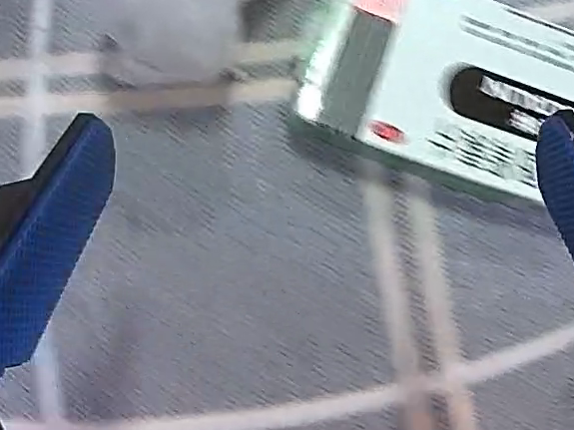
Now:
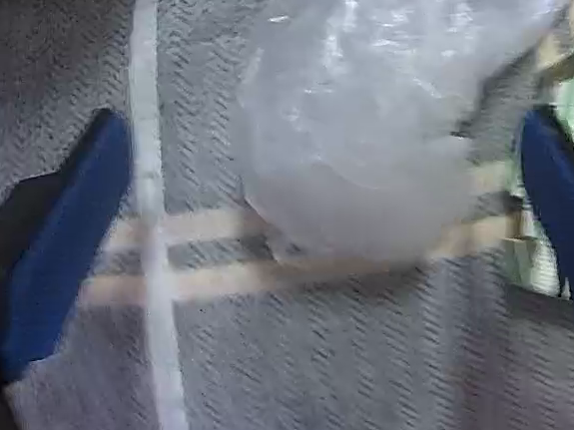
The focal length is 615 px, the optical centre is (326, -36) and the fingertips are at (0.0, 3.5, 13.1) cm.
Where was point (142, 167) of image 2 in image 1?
[36, 22]
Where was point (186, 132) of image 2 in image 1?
[68, 0]
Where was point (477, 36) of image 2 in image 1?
out of view
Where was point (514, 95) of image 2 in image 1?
out of view
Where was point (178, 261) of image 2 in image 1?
[51, 87]
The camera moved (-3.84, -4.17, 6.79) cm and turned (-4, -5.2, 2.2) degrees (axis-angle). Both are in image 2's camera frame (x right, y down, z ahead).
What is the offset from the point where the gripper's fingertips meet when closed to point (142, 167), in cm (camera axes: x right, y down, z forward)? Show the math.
Same point in image 1: (36, 22)
Lens distortion: significant, but it mostly cancels in the depth
With the camera's turn undone = (36, 22) rotated by (4, 5.2, -2.2) degrees = (104, -13)
Disparity in y = -13 - 167 = -180 px
Pixels from centre = -13 - (-36) = 23 px
Depth = (focal length * move down - pixels from centre * move ahead) / disparity = (615 * (-4.17) - 23 * 6.79) / (-180) = (-2564.55 - 156.17) / (-180) = -2720.72 / (-180) = 15.1 cm
Right of the camera ≈ -4.9 cm
Down from the camera ≈ 5.3 cm
Offset = (right, down, depth) - fingertips = (-4.9, 5.3, 15.1) - (0.0, 3.5, 13.1) = (-4.9, 1.8, 2.0) cm
Would closing now pinch that exact spot? no
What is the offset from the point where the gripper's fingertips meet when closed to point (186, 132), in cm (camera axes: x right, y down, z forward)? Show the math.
Same point in image 1: (68, 0)
Lens distortion: significant, but it mostly cancels in the depth
With the camera's turn undone = (68, 0) rotated by (4, 5.2, -2.2) degrees = (133, -35)
Disparity in y = -35 - 132 = -167 px
Pixels from centre = -35 - (-36) = 1 px
Depth = (focal length * move down - pixels from centre * move ahead) / disparity = (615 * (-4.17) - 1 * 6.79) / (-167) = (-2564.55 - 6.79) / (-167) = -2571.34 / (-167) = 15.4 cm
Right of the camera ≈ -3.7 cm
Down from the camera ≈ 4.4 cm
Offset = (right, down, depth) - fingertips = (-3.7, 4.4, 15.4) - (0.0, 3.5, 13.1) = (-3.7, 0.9, 2.3) cm
Would closing now pinch that exact spot? no
